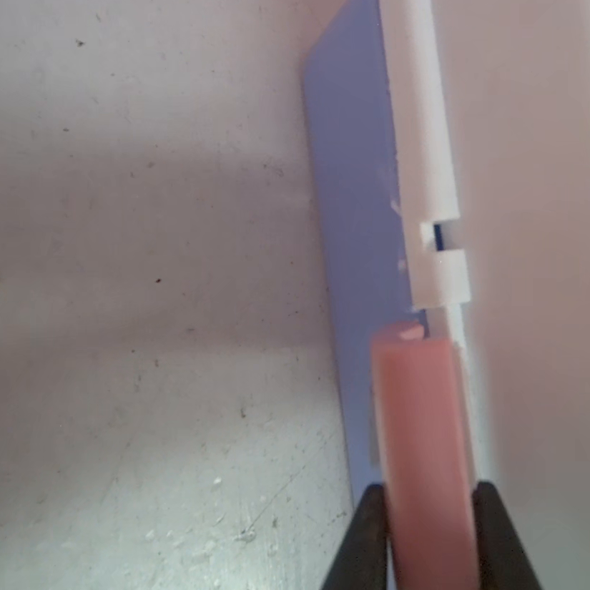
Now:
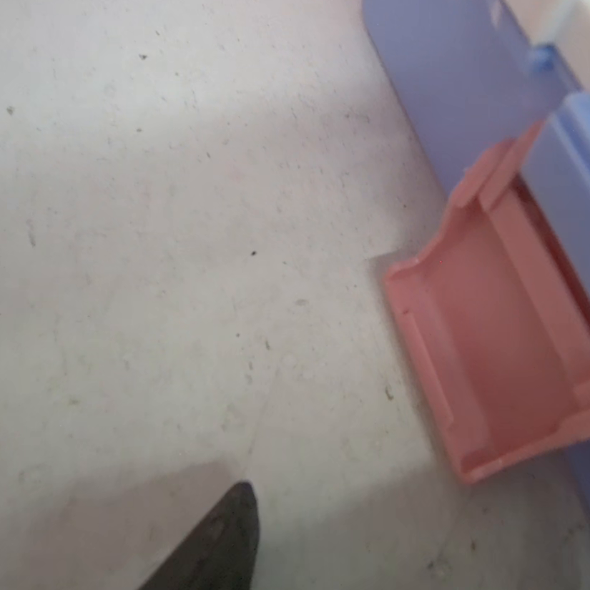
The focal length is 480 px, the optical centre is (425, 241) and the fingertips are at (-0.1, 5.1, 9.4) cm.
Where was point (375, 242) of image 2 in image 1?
[260, 290]
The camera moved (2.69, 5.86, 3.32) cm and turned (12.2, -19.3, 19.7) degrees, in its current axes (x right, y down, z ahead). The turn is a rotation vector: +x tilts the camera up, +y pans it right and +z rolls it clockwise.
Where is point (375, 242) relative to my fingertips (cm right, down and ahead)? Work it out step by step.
Same point in image 1: (260, 290)
Lens distortion: small
Corrected for the turn = (260, 290) rotated by (-12.2, 19.3, -19.7) degrees = (465, 417)
Shift in y = 417 - 242 = 175 px
Pixels from centre = 417 - 241 = 176 px
Depth = (focal length × move down - pixels from centre × move ahead) / shift = (480 × 5.86 - 176 × 3.32) / 175 = (2812.8 - 584.32) / 175 = 2228.48 / 175 = 12.7 cm
Right of the camera = (x - centre x) × depth / focal length = (375 - 425) × 12.7 / 480 = -1.3 cm
Down from the camera = (y - centre y) × depth / focal length = (242 - 241) × 12.7 / 480 = 0.0 cm
From the fingertips = (right, down, depth) - fingertips = (-1.3, 0.0, 12.7) - (-0.1, 5.1, 9.4) = (-1.2, -5.1, 3.3) cm
If I closed now, would that point be between the fingertips? no
